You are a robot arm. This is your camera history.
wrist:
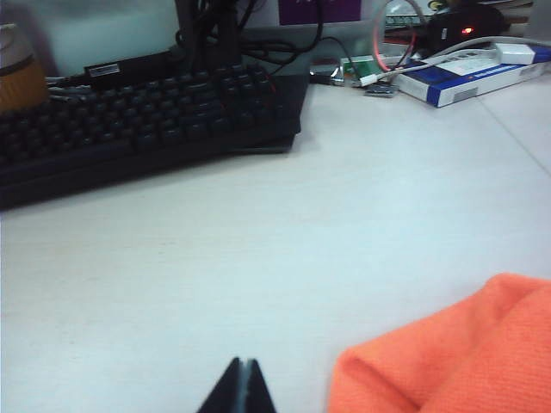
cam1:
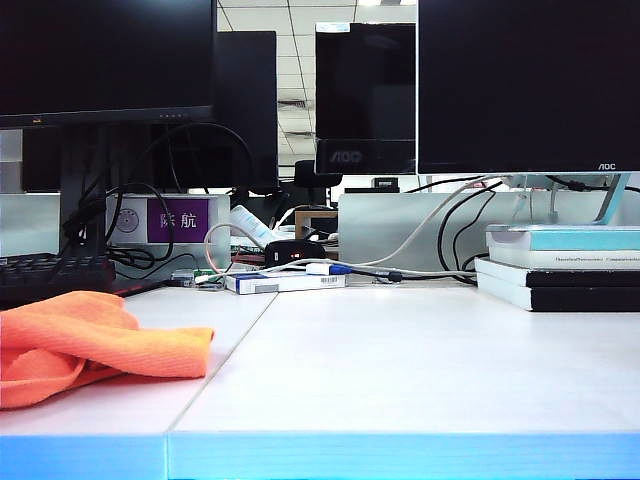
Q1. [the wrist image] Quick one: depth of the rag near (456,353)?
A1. 0.207 metres

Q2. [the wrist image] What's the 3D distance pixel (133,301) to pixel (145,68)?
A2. 0.378 metres

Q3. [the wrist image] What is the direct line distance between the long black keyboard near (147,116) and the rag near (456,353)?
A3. 0.351 metres

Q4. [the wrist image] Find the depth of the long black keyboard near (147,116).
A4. 0.408 metres

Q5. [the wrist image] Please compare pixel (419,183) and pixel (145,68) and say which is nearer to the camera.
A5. pixel (419,183)

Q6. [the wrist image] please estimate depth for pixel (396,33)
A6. 0.573 metres

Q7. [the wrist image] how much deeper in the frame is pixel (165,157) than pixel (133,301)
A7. 0.110 metres

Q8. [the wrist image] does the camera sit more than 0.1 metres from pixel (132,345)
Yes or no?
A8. yes

